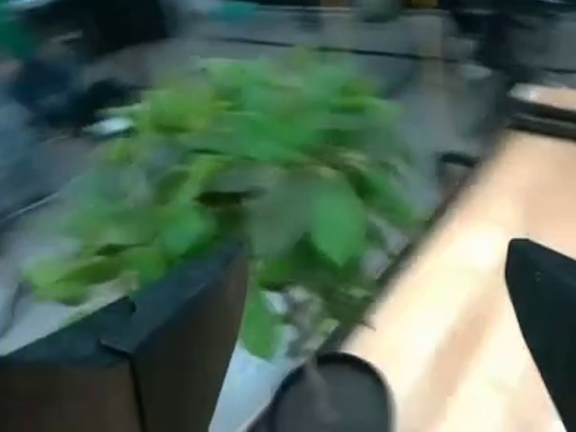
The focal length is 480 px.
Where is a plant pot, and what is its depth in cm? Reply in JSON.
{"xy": [357, 388], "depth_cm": 46.1}
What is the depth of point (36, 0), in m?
2.770
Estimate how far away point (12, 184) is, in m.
2.792
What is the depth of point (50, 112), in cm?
308.0
